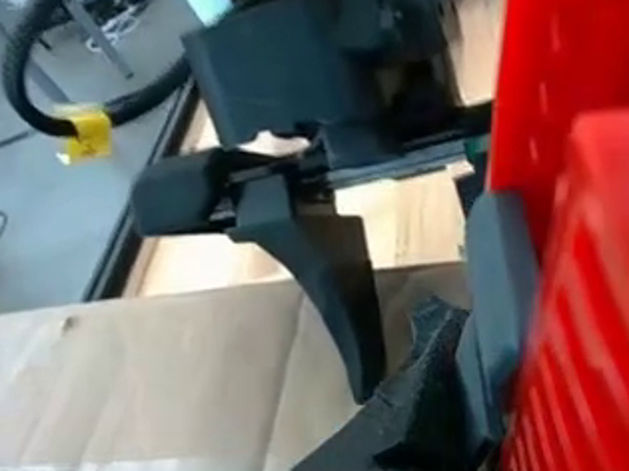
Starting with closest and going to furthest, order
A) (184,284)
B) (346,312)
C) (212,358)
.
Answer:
(346,312)
(212,358)
(184,284)

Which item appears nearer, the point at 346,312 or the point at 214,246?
the point at 346,312

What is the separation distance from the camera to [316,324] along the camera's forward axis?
10.79 inches

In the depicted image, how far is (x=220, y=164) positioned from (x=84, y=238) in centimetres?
237.4

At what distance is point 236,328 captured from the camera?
29.2 centimetres

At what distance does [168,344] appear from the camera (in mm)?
305

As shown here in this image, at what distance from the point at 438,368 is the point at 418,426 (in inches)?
0.64

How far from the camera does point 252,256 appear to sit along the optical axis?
53.1cm

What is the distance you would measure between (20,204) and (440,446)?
10.082ft

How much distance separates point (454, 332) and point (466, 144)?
140mm

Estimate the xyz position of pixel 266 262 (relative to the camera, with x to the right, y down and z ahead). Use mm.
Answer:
(-34, 21, 519)

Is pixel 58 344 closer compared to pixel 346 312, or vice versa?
pixel 346 312

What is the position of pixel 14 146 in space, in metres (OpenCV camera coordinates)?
(-1.361, -0.416, 3.339)

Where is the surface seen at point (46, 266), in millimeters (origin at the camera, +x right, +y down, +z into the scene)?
(-904, 106, 2472)

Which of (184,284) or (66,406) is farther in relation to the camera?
(184,284)

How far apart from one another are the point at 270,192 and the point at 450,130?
6.9 cm

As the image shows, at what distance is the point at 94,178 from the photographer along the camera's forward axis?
2789 mm

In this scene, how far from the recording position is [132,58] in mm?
3429

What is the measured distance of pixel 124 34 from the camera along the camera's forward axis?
3.697m

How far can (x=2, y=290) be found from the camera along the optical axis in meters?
2.482

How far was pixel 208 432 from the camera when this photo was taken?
0.865 feet

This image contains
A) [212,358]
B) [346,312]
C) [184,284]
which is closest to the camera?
[346,312]

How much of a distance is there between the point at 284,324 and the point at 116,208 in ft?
7.785
